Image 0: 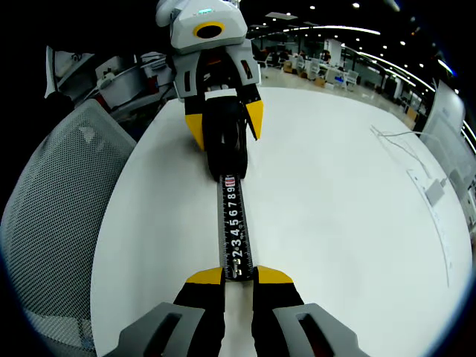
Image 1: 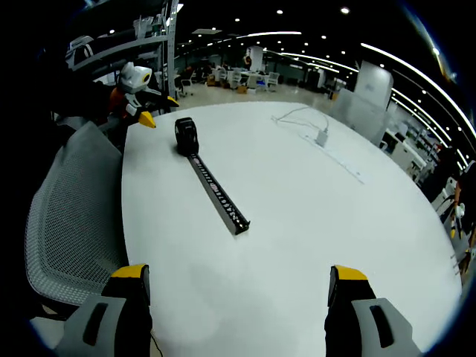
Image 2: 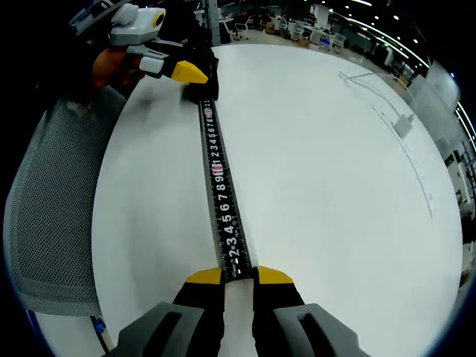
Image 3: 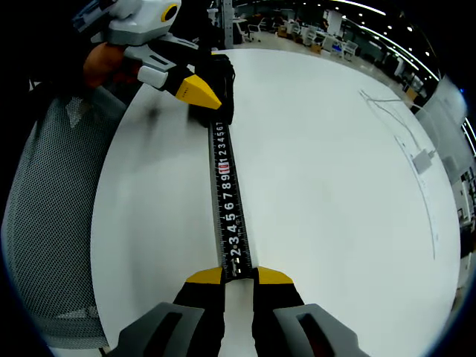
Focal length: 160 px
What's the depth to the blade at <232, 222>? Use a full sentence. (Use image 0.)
The camera sees the blade at <232, 222> at a depth of 5.5 inches.

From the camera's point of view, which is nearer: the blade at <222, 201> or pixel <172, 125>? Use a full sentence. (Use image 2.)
Between the blade at <222, 201> and pixel <172, 125>, the one more in the foreground is the blade at <222, 201>.

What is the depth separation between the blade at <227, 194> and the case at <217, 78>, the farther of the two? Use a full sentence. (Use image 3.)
The case at <217, 78> is more remote from the camera than the blade at <227, 194> by 0.9 inches.

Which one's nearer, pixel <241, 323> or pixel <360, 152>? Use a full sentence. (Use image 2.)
Looking at pixel <241, 323> and pixel <360, 152>, the camera sits closer to pixel <241, 323>.

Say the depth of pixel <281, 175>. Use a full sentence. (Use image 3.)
The z-distance from the camera to pixel <281, 175> is 6.0 inches.

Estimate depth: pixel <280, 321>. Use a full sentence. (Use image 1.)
The estimated depth of pixel <280, 321> from the camera is 5.5 inches.

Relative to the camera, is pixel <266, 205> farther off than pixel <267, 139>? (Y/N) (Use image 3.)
N

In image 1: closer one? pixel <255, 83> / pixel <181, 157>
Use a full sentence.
When pixel <255, 83> and pixel <181, 157> are compared by distance to the camera, the closer is pixel <181, 157>.

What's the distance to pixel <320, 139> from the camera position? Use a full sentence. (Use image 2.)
The image puts pixel <320, 139> at a depth of 6.7 inches.

